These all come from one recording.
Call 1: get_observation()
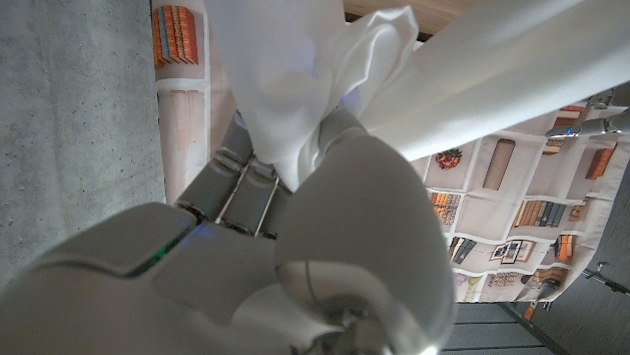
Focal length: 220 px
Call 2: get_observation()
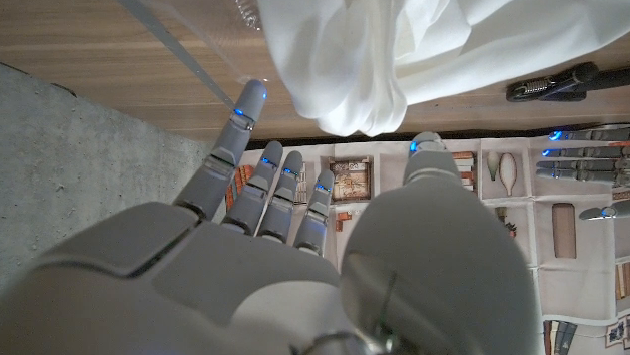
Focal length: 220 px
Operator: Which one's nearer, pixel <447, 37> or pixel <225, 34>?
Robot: Pixel <447, 37>, it seems.
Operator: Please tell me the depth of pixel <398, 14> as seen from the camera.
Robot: I'd say 0.12 meters.
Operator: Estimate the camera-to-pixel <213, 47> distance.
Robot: It's 0.25 meters away.
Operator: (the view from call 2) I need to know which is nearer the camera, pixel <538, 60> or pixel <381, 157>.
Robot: pixel <538, 60>
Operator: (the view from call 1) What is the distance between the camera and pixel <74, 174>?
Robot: Approximately 0.48 meters.
